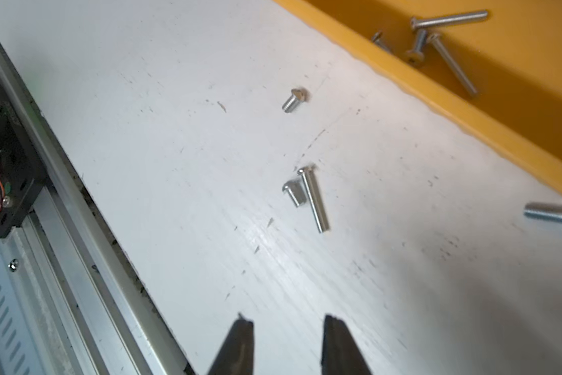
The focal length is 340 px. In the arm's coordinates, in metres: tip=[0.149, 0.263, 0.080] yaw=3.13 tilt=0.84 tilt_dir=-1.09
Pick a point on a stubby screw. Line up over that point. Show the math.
Stubby screw: at (551, 216)
Going straight down, the gripper lands at: (355, 299)
Gap right in the image ≈ 0.078 m
Gap up in the image ≈ 0.034 m
Image right, in the arm's axes = (cos(yaw), sin(yaw)) = (cos(3.13), sin(3.13)) = (-1.000, 0.012)
Image up, in the arm's axes = (-sin(yaw), cos(yaw)) = (-0.012, -1.000)
Move = gap right * image right + gap up * image up = 0.078 * (-1.000, 0.012) + 0.034 * (-0.012, -1.000) = (-0.078, -0.033) m
Target = tip + move = (0.149, 0.263) + (-0.078, -0.033) = (0.071, 0.230) m
Length of the move = sqrt((-0.078)^2 + (-0.033)^2) = 0.085 m
Lined up to begin with (within 0.02 m)? 0.085 >= 0.02, so no
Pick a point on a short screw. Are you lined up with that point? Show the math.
Short screw: at (294, 100)
Going straight down, the gripper lands at: (355, 299)
Gap right in the image ≈ -0.029 m
Gap up in the image ≈ 0.095 m
Image right, in the arm's axes = (cos(yaw), sin(yaw)) = (cos(3.13), sin(3.13)) = (-1.000, 0.012)
Image up, in the arm's axes = (-sin(yaw), cos(yaw)) = (-0.012, -1.000)
Move = gap right * image right + gap up * image up = -0.029 * (-1.000, 0.012) + 0.095 * (-0.012, -1.000) = (0.028, -0.095) m
Target = tip + move = (0.149, 0.263) + (0.028, -0.095) = (0.177, 0.168) m
Length of the move = sqrt(0.028^2 + (-0.095)^2) = 0.099 m
Lined up (within 0.02 m)? 0.099 >= 0.02, so no
